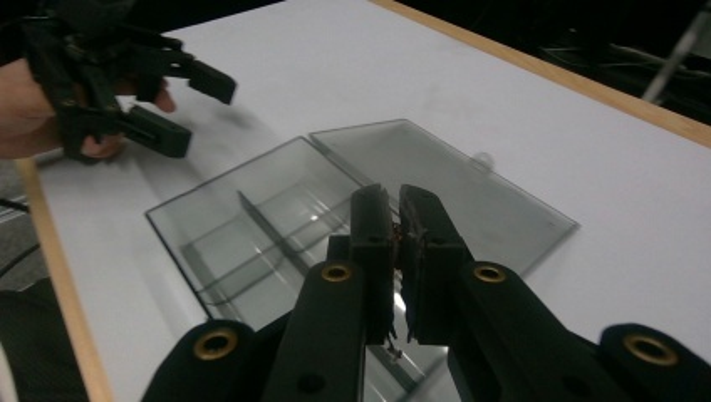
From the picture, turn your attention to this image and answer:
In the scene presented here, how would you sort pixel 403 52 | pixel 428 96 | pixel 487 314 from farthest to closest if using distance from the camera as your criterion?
pixel 403 52, pixel 428 96, pixel 487 314

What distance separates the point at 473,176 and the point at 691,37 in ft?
5.092

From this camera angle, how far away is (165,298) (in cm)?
23.8

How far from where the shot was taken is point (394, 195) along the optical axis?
0.299 meters

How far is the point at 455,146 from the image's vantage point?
1.135ft

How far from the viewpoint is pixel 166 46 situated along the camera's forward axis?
12.30 inches

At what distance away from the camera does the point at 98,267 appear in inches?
9.98

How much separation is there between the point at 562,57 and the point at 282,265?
1.942 m

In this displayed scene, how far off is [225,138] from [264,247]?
143 mm

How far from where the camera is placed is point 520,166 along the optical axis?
1.073ft

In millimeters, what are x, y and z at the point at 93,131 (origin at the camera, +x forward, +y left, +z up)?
(229, 166, 44)

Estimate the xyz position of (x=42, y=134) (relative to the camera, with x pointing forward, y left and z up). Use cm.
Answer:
(29.7, 25.6, 5.4)

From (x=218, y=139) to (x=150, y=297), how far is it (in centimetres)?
16.5

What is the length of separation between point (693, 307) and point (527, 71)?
310 mm

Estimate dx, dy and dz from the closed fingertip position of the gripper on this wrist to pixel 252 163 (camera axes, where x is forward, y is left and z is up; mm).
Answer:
(149, 82, 33)

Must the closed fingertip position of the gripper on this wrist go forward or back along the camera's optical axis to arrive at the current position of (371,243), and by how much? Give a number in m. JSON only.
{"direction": "back", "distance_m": 0.037}

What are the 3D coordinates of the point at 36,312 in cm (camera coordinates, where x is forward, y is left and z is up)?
(27.4, 24.1, -8.5)

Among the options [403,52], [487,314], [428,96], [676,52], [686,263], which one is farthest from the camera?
[676,52]

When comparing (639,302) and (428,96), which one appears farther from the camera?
(428,96)

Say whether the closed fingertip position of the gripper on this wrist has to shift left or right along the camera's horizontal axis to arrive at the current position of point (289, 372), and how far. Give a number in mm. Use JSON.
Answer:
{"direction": "left", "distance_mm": 17}

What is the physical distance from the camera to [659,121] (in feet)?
1.323

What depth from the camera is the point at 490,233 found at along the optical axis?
10.82 inches

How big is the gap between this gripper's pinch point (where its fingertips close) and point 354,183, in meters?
0.141

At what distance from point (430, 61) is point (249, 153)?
10.47 inches

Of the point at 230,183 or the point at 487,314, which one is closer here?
the point at 487,314

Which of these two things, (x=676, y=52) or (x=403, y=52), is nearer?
(x=403, y=52)

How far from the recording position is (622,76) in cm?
163.3
